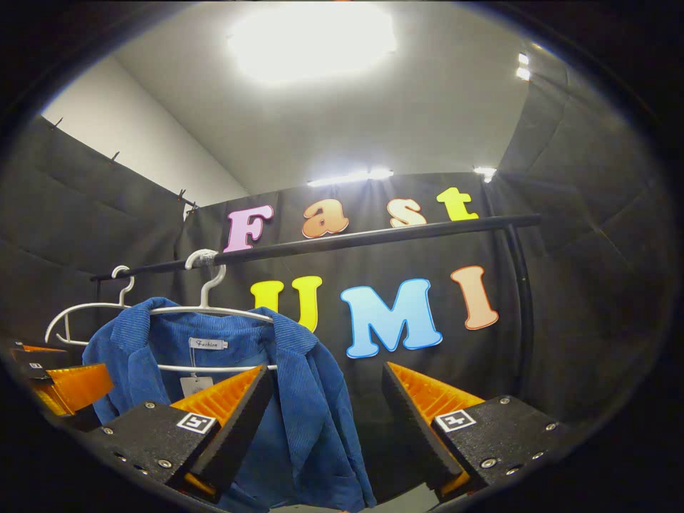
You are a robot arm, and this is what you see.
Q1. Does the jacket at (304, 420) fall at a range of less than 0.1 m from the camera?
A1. Nope.

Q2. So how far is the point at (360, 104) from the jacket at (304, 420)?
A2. 2.5 m.

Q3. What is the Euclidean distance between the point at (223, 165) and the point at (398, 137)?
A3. 2.1 m.

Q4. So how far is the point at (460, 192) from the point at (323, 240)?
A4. 1.2 m.

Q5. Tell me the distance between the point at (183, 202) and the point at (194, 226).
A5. 0.3 m.

